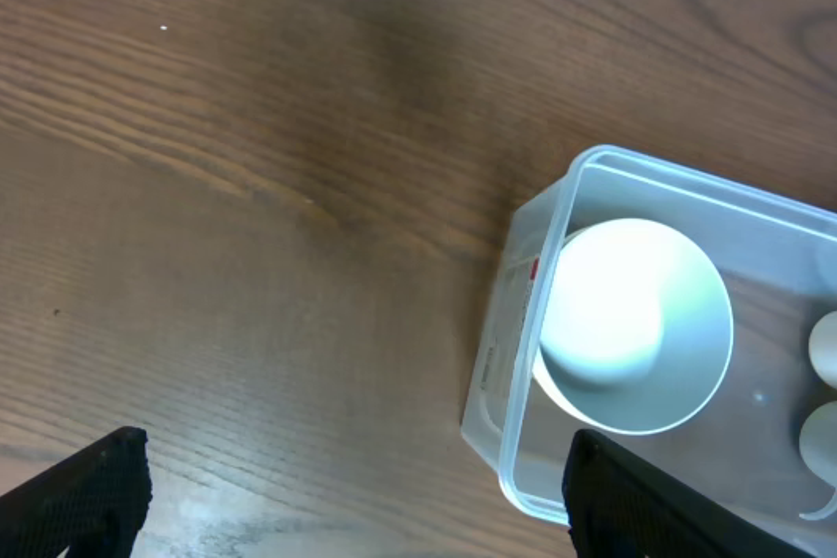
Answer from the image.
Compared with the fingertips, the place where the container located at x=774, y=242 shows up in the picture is higher.
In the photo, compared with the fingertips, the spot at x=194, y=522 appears lower.
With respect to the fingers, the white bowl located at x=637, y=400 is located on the right.
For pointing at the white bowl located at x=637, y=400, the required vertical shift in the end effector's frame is down.
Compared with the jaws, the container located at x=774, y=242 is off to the right.
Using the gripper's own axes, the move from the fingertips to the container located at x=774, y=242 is 252mm right, 42mm down and 208mm forward.
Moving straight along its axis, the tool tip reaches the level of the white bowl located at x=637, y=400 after 169mm.
